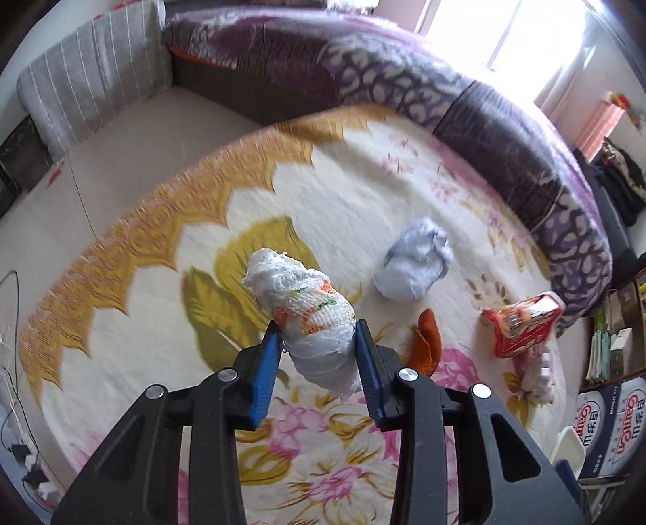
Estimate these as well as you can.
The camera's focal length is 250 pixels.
- Distance (the surface at (243, 97), the surface at (510, 170)): 72.6 centimeters.
- the surface at (510, 170) z-depth: 31.3 centimeters.
- true distance the surface at (170, 242) to the surface at (368, 439): 23.9 centimeters.
- depth to the surface at (294, 335): 10.3 centimeters.
- the surface at (368, 439) vs the surface at (243, 97) nearer: The surface at (368, 439).
- the surface at (347, 133) distance from lens: 29.8 centimeters.
- the surface at (378, 465) camera depth: 14.8 centimeters.
